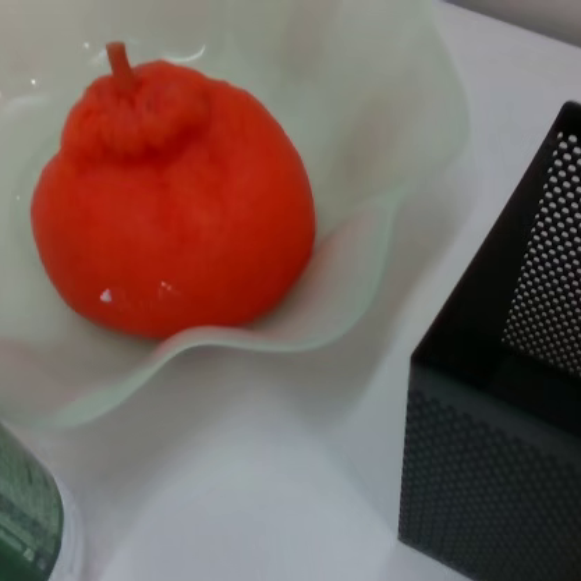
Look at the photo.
The scene depth at the orange is 23.9 centimeters.
The physical width of the orange comes out to 8.0 centimeters.
